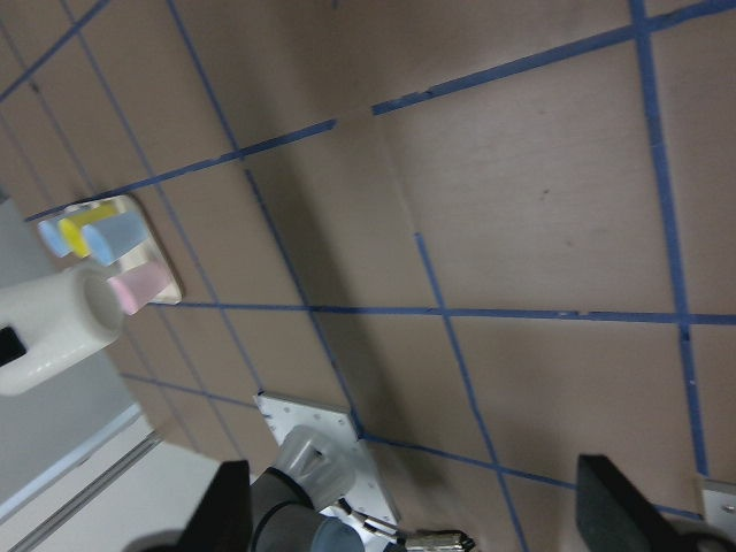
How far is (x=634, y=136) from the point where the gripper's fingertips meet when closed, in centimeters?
35.1

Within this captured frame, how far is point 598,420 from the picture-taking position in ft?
1.888

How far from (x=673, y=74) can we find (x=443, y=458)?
58.7 centimetres

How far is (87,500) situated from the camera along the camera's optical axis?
4.883 feet

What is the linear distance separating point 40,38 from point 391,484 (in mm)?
921

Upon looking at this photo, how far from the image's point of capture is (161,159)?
0.811 metres

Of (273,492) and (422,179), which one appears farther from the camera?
(273,492)

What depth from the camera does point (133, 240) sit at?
0.925 m

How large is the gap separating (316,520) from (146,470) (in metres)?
1.286

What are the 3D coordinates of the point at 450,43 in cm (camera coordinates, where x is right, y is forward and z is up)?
(6.8, 45.1, 19.8)

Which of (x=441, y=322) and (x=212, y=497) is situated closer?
(x=212, y=497)

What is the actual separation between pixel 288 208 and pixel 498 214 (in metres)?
0.294

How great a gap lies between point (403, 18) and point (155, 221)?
0.619 meters

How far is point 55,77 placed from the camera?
0.867m

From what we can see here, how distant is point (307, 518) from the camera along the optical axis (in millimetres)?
757

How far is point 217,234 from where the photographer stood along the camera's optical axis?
0.828 metres

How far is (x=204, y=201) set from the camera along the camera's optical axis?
0.804 metres

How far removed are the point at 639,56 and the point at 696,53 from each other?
0.035 metres

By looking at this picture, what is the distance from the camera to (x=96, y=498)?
1512mm

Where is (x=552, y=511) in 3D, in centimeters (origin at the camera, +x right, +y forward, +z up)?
(23.9, 69.6, -30.5)

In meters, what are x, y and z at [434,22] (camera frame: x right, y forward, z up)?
(0.054, 0.449, 0.215)

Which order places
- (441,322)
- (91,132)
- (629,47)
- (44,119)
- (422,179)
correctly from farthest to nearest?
(44,119) > (91,132) > (441,322) > (422,179) > (629,47)

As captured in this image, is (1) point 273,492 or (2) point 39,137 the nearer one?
(1) point 273,492

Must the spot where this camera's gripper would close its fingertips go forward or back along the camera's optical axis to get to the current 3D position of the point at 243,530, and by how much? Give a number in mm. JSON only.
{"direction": "back", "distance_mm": 22}

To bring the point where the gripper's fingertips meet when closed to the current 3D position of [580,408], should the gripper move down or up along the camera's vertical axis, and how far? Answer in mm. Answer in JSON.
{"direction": "down", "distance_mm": 85}

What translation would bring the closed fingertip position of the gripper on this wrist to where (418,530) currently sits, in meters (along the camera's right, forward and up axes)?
(0.074, 0.787, -0.392)

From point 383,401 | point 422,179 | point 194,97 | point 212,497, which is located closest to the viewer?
point 212,497
